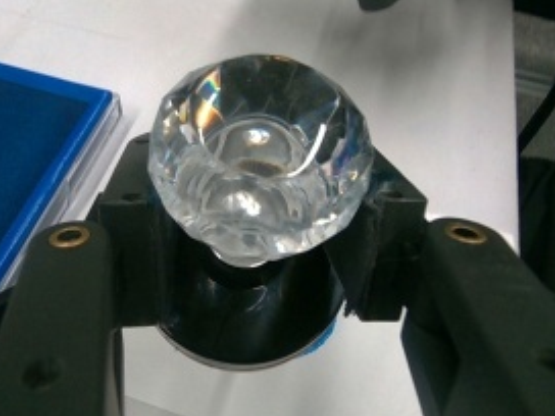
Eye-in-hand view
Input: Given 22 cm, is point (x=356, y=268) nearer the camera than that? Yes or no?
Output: yes
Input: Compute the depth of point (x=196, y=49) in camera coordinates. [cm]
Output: roughly 23.7 cm
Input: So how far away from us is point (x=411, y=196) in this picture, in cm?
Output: roughly 8.4 cm
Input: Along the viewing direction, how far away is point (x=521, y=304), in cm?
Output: roughly 6.6 cm
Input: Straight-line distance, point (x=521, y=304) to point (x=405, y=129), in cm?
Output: roughly 17.2 cm
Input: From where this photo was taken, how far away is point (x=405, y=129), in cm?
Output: roughly 22.7 cm
